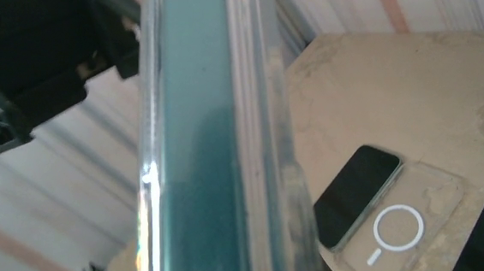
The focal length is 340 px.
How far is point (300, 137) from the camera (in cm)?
59.2
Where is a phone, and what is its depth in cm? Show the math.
Location: (371, 168)
Edges: (319, 236), (385, 152)
Size in pixels = √((385 − 319)² + (236 − 152)²) = 107 px
True size ≈ 14.0 cm
Depth = focal length × true size / size in pixels = 340 × 14.0 / 107 = 44.5 cm
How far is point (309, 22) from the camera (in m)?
0.83
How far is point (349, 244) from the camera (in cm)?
39.4
